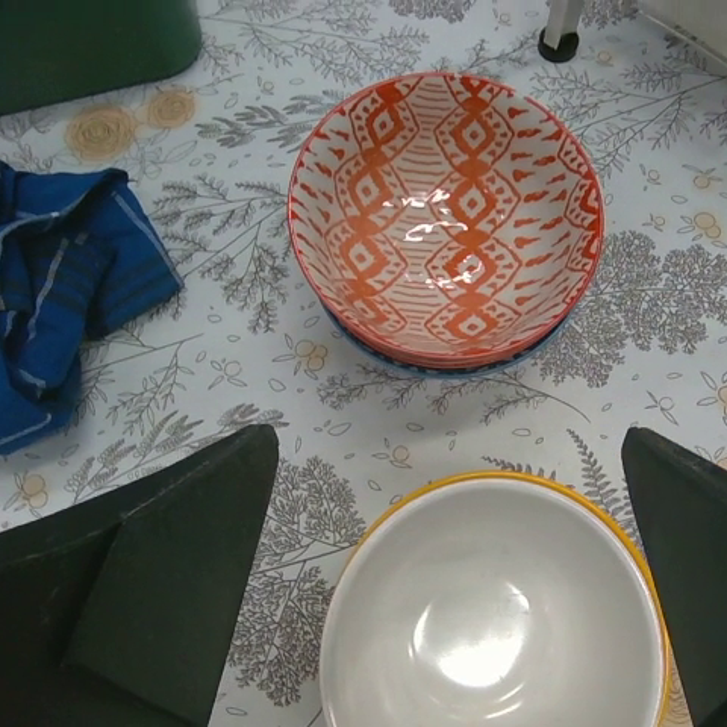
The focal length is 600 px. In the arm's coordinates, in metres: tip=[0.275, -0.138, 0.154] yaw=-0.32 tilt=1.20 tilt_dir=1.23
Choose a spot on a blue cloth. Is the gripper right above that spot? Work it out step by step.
Blue cloth: at (78, 264)
Where the gripper would land: (444, 478)
Error right in the image ≈ -0.170 m
Error up in the image ≈ 0.102 m
Image right, in the arm's axes = (cos(yaw), sin(yaw)) = (cos(-0.32), sin(-0.32)) = (0.949, -0.315)
Image up, in the arm's axes = (-sin(yaw), cos(yaw)) = (0.315, 0.949)
Move = error right * image right + error up * image up = -0.170 * (0.949, -0.315) + 0.102 * (0.315, 0.949) = (-0.129, 0.150) m
Target = tip + move = (0.275, -0.138) + (-0.129, 0.150) = (0.146, 0.012) m
Distance to move = sqrt((-0.129)^2 + 0.150^2) = 0.198 m
Lined up (within 0.02 m)? 0.198 >= 0.02, so no
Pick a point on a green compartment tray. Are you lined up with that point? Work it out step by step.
Green compartment tray: at (50, 52)
Where the gripper would land: (444, 478)
Error right in the image ≈ -0.203 m
Error up in the image ≈ 0.219 m
Image right, in the arm's axes = (cos(yaw), sin(yaw)) = (cos(-0.32), sin(-0.32)) = (0.949, -0.315)
Image up, in the arm's axes = (-sin(yaw), cos(yaw)) = (0.315, 0.949)
Move = error right * image right + error up * image up = -0.203 * (0.949, -0.315) + 0.219 * (0.315, 0.949) = (-0.124, 0.272) m
Target = tip + move = (0.275, -0.138) + (-0.124, 0.272) = (0.151, 0.134) m
Distance to move = sqrt((-0.124)^2 + 0.272^2) = 0.299 m
Lined up (within 0.02 m)? 0.299 >= 0.02, so no
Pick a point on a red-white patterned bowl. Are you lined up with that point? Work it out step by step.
Red-white patterned bowl: at (444, 197)
Where the gripper would land: (444, 478)
Error right in the image ≈ -0.001 m
Error up in the image ≈ 0.127 m
Image right, in the arm's axes = (cos(yaw), sin(yaw)) = (cos(-0.32), sin(-0.32)) = (0.949, -0.315)
Image up, in the arm's axes = (-sin(yaw), cos(yaw)) = (0.315, 0.949)
Move = error right * image right + error up * image up = -0.001 * (0.949, -0.315) + 0.127 * (0.315, 0.949) = (0.039, 0.121) m
Target = tip + move = (0.275, -0.138) + (0.039, 0.121) = (0.314, -0.017) m
Distance to move = sqrt(0.039^2 + 0.121^2) = 0.127 m
Lined up (within 0.02 m)? 0.127 >= 0.02, so no
